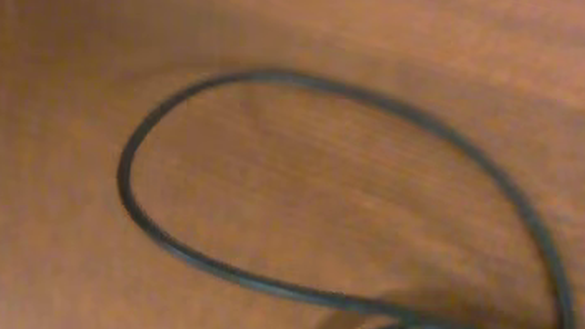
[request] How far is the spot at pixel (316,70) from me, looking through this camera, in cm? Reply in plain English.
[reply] The distance from the camera to the spot at pixel (316,70) is 30.7 centimeters.
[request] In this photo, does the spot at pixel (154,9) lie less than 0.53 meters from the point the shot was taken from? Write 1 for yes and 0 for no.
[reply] 1
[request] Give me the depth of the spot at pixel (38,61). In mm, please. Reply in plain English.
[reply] Looking through the camera, the spot at pixel (38,61) is about 313 millimeters away.
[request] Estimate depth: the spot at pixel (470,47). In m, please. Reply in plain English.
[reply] The spot at pixel (470,47) lies at roughly 0.310 meters from the camera.
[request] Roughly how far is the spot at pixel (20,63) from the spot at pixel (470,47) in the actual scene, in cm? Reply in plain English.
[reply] As the crow flies, the spot at pixel (20,63) to the spot at pixel (470,47) is 26.2 centimeters.
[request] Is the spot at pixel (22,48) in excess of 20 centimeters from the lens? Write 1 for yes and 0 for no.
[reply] 1
